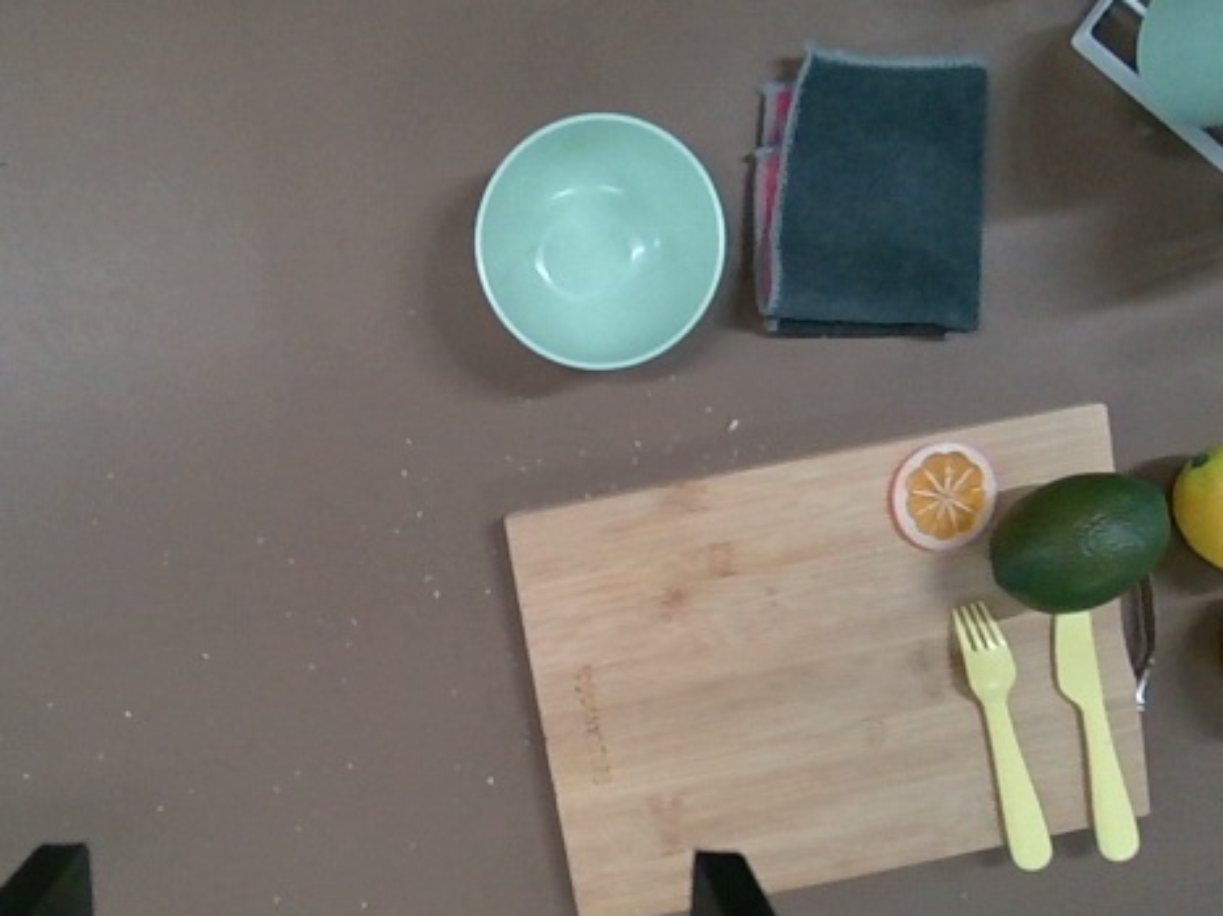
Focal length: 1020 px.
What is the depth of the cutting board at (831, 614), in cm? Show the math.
Real size ≈ 23.6 cm
Opposite edges: (801, 460), (883, 869)
Size in the image = √((883 - 801)² + (869 - 460)²) = 417 px
Depth = focal length · real size / size in the image = 1020 · 23.6 / 417 = 57.7 cm
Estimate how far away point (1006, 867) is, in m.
0.583
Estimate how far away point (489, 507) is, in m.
0.553
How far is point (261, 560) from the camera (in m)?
0.553
